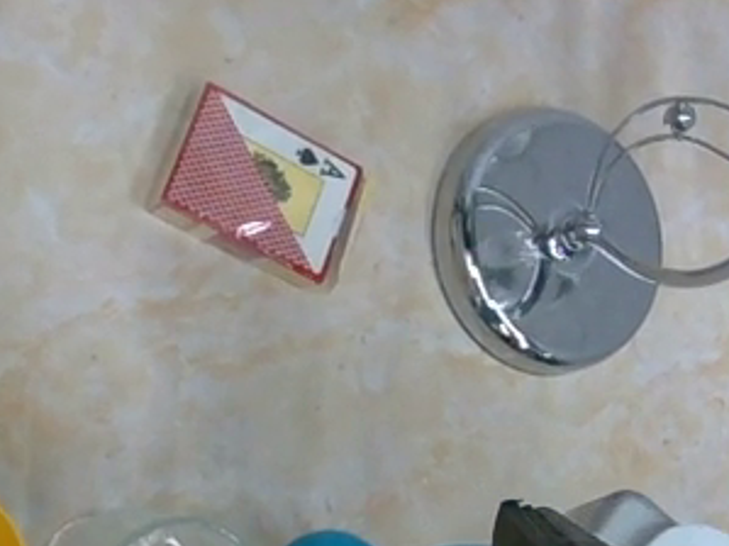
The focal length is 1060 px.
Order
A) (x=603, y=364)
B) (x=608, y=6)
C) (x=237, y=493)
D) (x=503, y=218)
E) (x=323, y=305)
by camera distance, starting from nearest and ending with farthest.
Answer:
1. (x=237, y=493)
2. (x=323, y=305)
3. (x=503, y=218)
4. (x=603, y=364)
5. (x=608, y=6)

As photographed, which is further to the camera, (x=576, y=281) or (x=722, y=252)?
(x=722, y=252)

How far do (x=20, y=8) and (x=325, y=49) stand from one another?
157 millimetres

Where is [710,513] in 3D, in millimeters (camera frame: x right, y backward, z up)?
(207, -648, -146)

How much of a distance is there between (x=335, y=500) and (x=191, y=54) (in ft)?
0.762

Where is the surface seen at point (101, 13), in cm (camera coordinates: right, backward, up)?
(-12.6, -50.6, 12.2)

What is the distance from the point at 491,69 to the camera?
0.616 metres

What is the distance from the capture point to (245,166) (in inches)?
19.96

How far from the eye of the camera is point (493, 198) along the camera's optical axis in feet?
1.902

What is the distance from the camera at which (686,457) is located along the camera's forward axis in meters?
0.645

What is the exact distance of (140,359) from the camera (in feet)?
1.596

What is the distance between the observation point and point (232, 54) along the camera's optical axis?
21.16 inches

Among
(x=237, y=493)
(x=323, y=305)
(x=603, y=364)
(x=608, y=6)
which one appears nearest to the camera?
(x=237, y=493)

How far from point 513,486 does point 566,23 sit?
272 mm

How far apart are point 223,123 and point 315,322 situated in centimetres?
10.9

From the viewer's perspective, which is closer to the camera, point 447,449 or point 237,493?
point 237,493

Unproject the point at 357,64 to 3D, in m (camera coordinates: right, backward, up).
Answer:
(-0.006, -0.572, 0.108)

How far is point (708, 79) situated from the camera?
0.701m

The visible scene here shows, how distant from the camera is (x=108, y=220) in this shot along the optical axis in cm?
49.0

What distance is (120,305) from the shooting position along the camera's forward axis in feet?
1.596

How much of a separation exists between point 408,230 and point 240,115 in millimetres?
115

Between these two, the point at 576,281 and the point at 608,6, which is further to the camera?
the point at 608,6

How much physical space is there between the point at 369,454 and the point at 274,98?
0.187m
